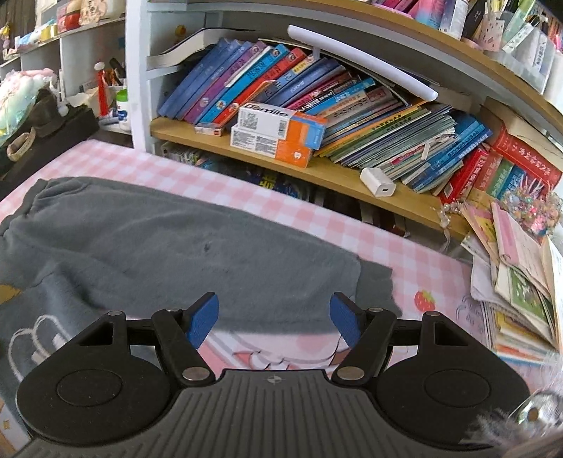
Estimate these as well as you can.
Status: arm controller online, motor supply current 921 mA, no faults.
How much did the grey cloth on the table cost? Can't tell from the photo.
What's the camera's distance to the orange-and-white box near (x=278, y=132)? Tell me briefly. About 408 millimeters from the camera.
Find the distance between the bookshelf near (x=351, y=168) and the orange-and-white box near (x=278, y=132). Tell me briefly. About 152 millimeters apart.
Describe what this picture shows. A black gripper with two blue-tipped fingers reaches towards a grey piece of fabric on a pink checked tablecloth, with shelves of books and clutter behind it.
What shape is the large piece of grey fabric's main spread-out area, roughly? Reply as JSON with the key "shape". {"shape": "rectangular"}
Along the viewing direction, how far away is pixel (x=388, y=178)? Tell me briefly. About 411 millimeters from the camera.
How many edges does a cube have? A cube has 12 edges.
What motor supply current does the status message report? The reported motor supply current is 921 mA.
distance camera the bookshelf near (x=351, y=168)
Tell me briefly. The bookshelf near (x=351, y=168) sits about 460 millimeters away.
